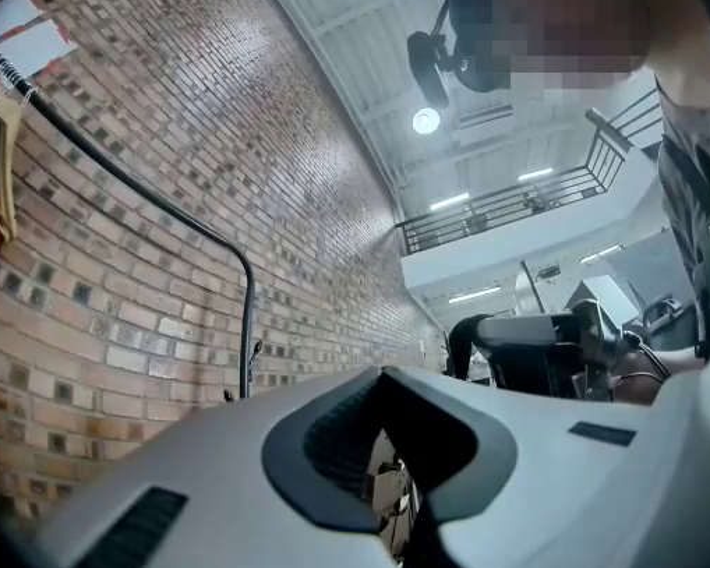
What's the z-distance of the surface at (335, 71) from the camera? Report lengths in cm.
283.2 centimeters
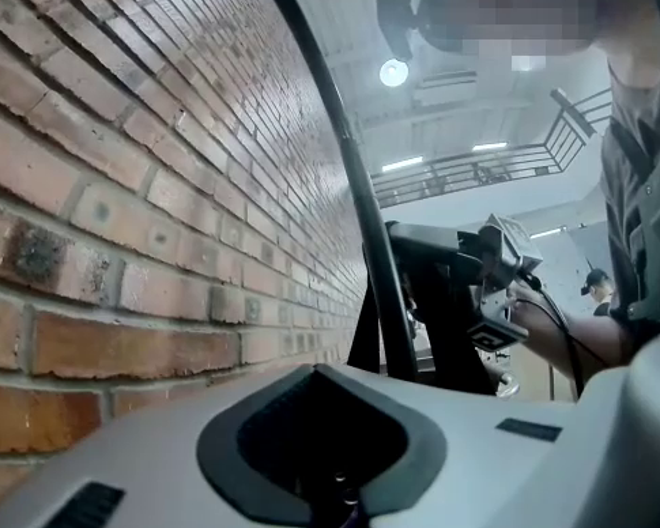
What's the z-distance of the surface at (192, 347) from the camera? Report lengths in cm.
21.0 centimeters
